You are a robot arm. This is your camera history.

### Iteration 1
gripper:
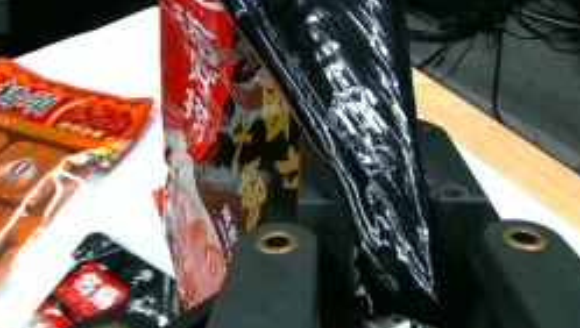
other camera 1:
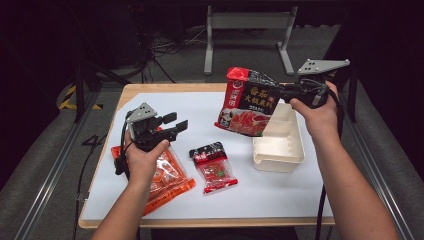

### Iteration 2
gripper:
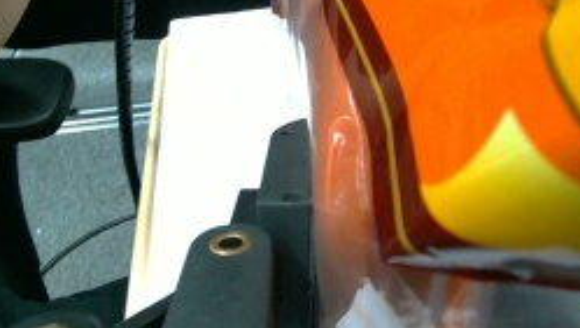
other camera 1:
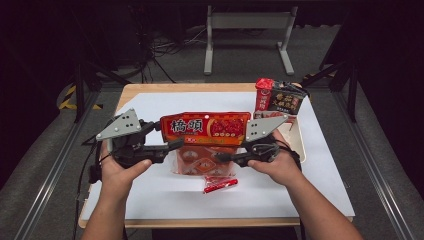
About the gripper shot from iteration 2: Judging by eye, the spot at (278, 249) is 8.3 cm from the camera.
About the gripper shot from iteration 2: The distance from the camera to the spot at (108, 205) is 116.1 cm.
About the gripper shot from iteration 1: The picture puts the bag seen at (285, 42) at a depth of 9.0 cm.
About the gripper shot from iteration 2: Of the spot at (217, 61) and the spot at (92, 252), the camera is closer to the spot at (217, 61).
